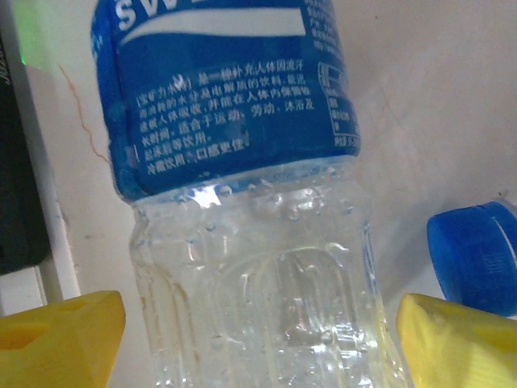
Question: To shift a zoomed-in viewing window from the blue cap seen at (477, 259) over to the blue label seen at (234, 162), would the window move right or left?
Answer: left

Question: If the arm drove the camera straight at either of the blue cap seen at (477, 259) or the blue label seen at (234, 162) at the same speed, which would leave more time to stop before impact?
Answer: the blue cap

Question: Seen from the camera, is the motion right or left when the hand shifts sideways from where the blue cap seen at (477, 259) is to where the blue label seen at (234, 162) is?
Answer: left

